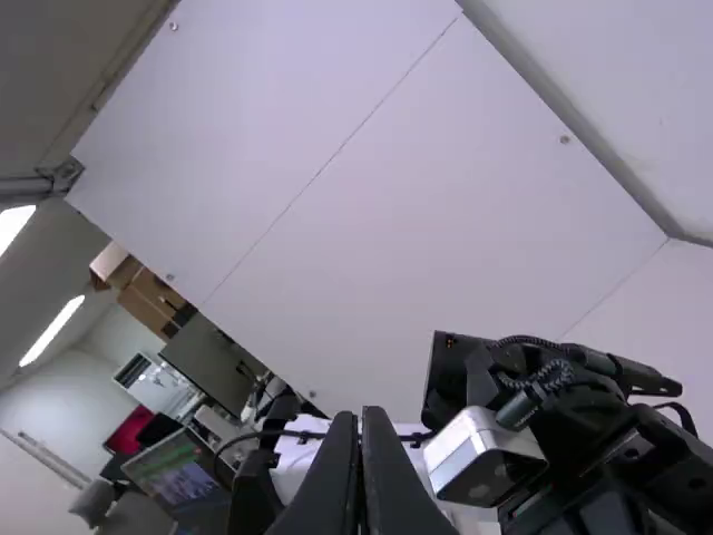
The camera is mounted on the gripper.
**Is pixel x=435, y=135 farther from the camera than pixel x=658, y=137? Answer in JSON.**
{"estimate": true}

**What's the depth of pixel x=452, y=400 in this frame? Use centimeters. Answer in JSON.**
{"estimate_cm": 28.3}

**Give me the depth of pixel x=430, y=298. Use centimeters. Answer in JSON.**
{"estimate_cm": 90.6}

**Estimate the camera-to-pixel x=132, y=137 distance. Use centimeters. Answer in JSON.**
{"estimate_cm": 83.1}

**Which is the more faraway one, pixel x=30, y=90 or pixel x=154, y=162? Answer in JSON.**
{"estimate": "pixel x=30, y=90"}

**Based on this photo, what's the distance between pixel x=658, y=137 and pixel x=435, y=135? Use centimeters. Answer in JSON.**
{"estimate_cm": 36.1}

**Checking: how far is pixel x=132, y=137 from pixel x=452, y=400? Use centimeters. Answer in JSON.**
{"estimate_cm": 81.3}

